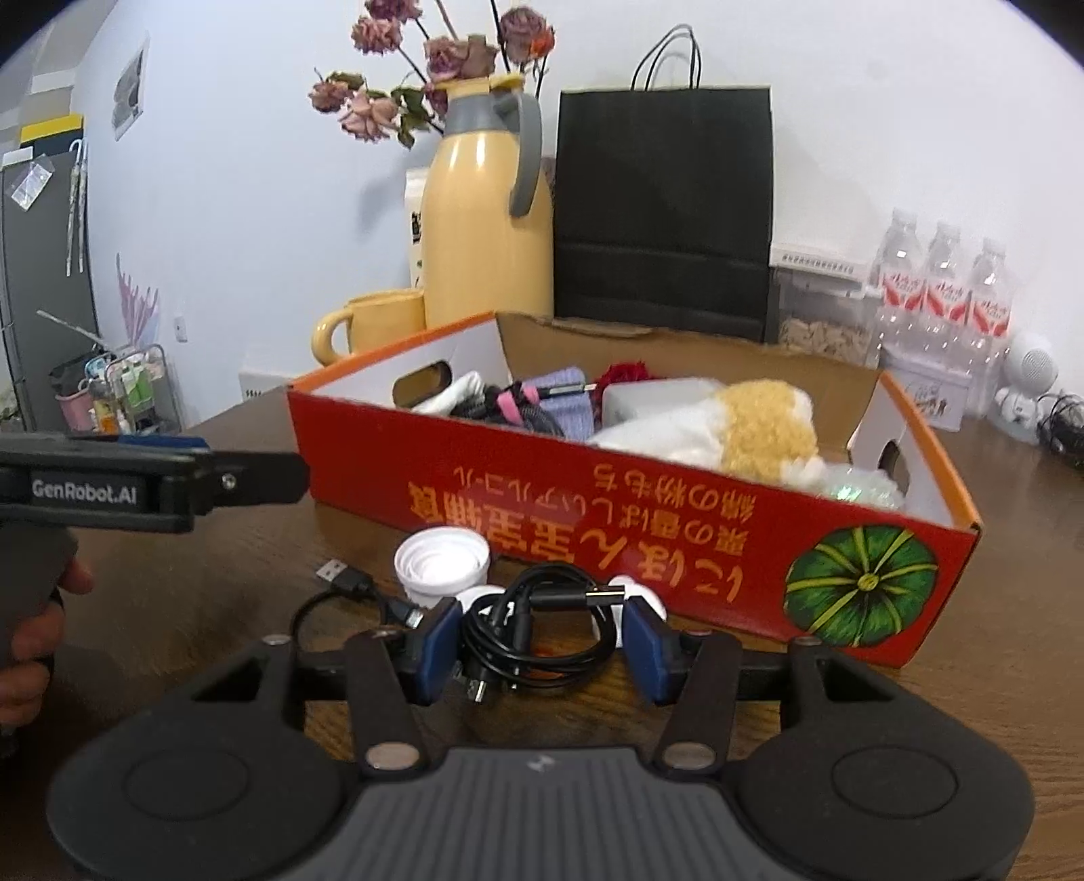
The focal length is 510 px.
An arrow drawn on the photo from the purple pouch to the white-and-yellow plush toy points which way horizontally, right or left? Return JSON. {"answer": "right"}
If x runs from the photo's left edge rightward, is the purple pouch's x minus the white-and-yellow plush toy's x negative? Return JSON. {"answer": "yes"}
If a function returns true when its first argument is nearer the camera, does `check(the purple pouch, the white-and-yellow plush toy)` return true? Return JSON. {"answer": "no"}
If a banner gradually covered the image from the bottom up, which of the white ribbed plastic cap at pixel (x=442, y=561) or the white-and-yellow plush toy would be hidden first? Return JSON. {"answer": "the white ribbed plastic cap"}
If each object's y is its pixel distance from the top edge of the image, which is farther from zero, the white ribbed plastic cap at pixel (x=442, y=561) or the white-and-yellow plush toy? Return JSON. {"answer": "the white ribbed plastic cap"}
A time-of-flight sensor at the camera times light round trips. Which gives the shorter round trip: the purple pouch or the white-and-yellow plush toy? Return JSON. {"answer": "the white-and-yellow plush toy"}
